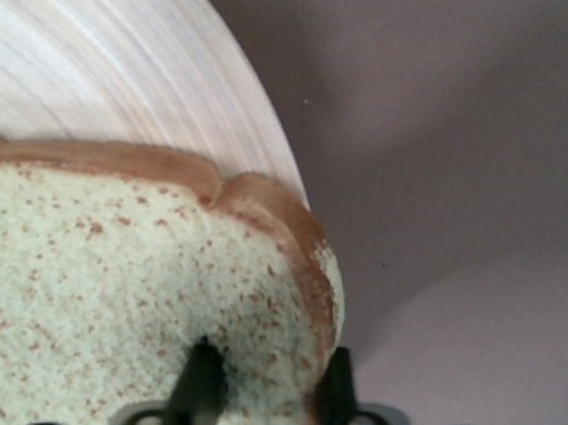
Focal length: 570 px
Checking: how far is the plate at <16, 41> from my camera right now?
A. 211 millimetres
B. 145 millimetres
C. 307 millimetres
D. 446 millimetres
B. 145 millimetres
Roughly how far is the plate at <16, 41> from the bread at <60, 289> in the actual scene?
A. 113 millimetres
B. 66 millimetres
B. 66 millimetres
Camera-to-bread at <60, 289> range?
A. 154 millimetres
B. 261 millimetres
A. 154 millimetres
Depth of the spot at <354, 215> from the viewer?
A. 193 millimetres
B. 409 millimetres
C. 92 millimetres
A. 193 millimetres
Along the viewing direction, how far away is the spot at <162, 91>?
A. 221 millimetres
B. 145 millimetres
B. 145 millimetres
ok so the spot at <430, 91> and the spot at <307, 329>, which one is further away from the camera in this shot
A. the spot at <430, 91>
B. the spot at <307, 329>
A. the spot at <430, 91>
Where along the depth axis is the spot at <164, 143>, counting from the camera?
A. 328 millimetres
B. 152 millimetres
B. 152 millimetres
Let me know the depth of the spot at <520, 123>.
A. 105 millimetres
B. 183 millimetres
B. 183 millimetres
